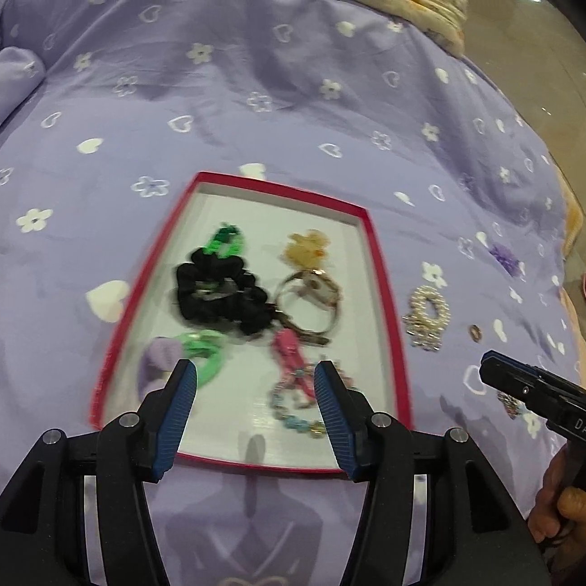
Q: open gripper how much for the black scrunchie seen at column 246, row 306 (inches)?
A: 2.9
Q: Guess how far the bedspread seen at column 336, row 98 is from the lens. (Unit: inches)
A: 15.8
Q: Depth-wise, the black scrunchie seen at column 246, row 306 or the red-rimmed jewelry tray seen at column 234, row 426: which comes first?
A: red-rimmed jewelry tray
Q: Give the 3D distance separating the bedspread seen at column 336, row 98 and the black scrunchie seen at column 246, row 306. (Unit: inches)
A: 17.7
